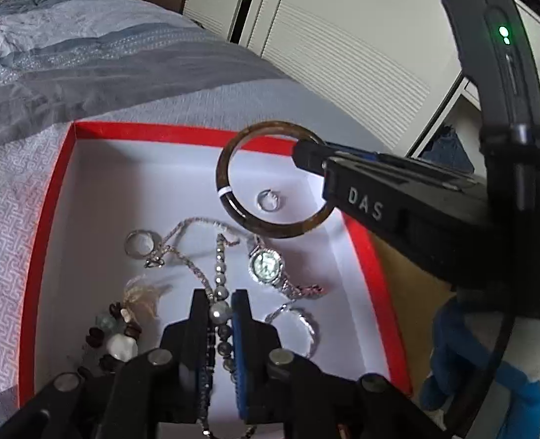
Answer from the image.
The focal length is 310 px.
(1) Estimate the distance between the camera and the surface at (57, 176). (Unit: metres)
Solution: approx. 0.147 m
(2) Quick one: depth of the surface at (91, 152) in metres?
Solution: approx. 0.190 m
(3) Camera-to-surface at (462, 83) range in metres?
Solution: approx. 0.779 m
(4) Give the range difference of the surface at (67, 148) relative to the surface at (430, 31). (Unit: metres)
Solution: approx. -0.557 m
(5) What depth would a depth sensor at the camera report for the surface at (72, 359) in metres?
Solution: approx. 0.119 m
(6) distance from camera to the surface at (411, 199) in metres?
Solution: approx. 0.084 m
